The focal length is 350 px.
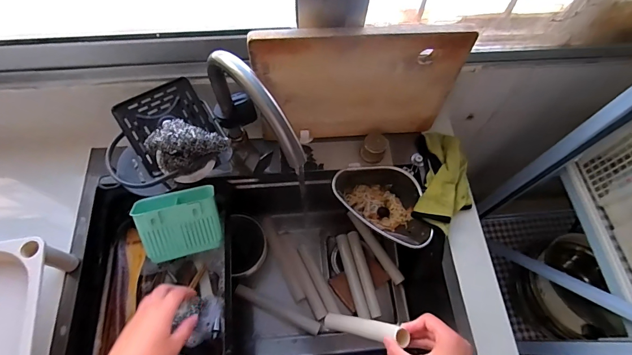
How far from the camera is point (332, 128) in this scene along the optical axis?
698mm

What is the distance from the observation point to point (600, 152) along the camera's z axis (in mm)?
668

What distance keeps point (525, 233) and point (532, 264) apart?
0.200 m

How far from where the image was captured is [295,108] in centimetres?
63.4

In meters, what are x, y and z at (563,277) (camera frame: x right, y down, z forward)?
(0.560, 0.227, 0.788)

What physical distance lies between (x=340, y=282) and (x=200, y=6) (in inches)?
34.44

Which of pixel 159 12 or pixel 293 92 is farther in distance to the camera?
pixel 159 12

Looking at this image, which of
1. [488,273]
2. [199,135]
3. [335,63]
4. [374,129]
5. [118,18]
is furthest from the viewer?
[118,18]

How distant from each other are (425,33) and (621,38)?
14.18 inches

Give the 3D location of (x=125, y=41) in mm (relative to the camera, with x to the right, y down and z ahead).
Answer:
(-296, -211, 539)

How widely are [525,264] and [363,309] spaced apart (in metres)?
0.484

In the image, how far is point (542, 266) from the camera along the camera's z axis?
2.857 ft

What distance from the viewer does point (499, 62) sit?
24.50 inches

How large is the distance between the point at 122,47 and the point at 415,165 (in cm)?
56.4

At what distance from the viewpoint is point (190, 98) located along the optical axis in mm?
560

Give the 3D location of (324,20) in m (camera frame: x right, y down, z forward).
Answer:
(0.012, -0.235, 0.519)

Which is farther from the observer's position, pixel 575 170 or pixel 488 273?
pixel 575 170

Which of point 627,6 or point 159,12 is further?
point 159,12

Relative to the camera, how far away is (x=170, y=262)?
2.168ft

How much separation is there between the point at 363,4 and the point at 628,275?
0.684 meters

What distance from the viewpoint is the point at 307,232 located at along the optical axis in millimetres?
855

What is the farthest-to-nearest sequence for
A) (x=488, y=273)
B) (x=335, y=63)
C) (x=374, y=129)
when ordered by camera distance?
(x=374, y=129) → (x=488, y=273) → (x=335, y=63)

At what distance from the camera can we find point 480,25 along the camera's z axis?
0.544 meters
